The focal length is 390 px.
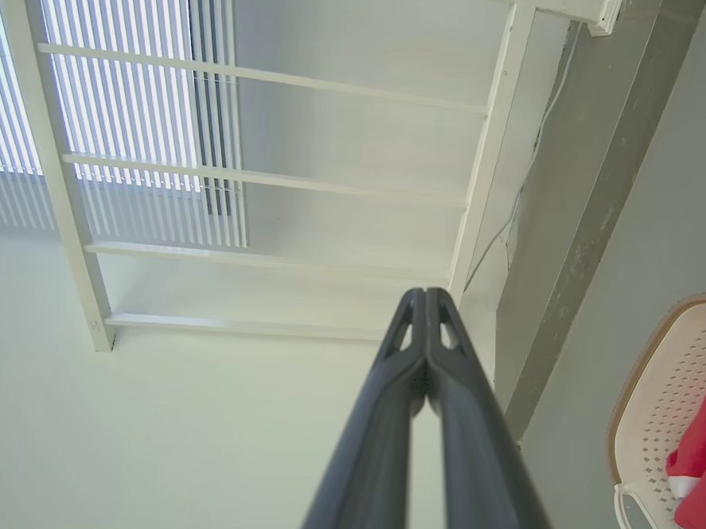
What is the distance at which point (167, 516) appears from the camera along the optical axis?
927mm

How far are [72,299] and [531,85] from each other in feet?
4.257

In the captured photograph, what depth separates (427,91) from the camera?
98.2cm

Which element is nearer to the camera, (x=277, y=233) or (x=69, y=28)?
(x=69, y=28)

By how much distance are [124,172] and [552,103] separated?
3.307 ft

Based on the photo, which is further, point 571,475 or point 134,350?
point 134,350

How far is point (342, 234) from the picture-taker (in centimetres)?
113.9

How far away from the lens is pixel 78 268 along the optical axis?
99.2cm

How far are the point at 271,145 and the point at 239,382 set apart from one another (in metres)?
0.615

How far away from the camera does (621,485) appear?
1.443ft

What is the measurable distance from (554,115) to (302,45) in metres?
0.621

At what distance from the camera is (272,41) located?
0.958 metres

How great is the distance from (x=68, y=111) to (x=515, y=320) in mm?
1130

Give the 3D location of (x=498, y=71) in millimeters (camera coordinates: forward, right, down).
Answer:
(728, 281, -376)

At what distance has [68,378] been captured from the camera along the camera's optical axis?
1032 mm

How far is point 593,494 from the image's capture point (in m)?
0.682

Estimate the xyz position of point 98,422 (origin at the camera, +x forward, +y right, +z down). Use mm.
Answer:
(998, -597, 372)

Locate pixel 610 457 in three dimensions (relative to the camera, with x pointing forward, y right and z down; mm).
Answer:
(460, 332, 253)

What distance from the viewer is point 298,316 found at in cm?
108.2

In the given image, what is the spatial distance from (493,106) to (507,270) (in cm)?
53.4

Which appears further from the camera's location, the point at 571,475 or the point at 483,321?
the point at 483,321
